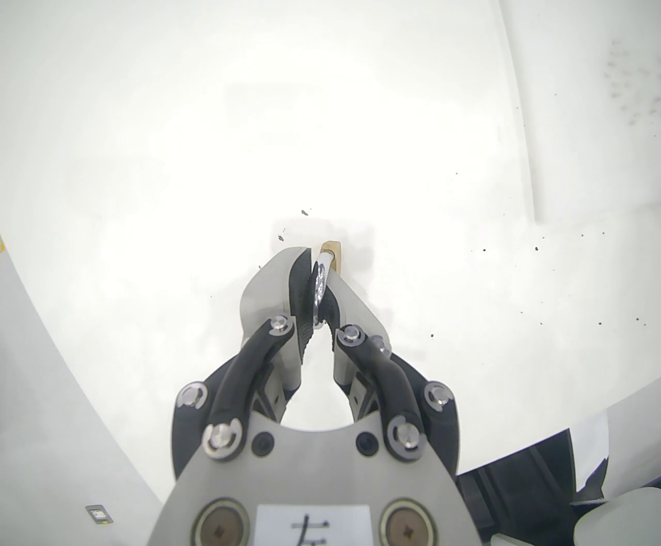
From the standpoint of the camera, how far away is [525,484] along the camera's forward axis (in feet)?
1.835

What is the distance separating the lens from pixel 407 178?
0.161 m

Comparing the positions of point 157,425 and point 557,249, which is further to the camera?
point 157,425

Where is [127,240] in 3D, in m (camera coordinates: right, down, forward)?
(-0.138, -0.023, 0.170)

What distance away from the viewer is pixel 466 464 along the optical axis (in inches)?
8.23

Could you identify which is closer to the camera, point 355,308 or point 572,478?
point 355,308

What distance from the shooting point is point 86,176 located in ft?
0.527

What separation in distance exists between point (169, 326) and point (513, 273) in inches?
10.10

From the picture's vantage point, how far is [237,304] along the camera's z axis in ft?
0.586

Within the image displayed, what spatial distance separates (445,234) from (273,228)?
118 mm

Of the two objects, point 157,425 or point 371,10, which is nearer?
point 371,10

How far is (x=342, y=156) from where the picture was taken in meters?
0.159

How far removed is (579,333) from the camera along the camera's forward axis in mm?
184

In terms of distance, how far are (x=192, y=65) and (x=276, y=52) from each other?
54 mm

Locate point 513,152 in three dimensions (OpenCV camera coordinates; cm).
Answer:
(12.7, -8.1, 15.7)

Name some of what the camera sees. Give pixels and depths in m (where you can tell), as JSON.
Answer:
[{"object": "white table", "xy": [257, 129], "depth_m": 0.156}, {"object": "small brass padlock", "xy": [333, 248]}]

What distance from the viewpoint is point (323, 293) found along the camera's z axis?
0.105 meters

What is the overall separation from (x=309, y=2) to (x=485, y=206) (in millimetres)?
171
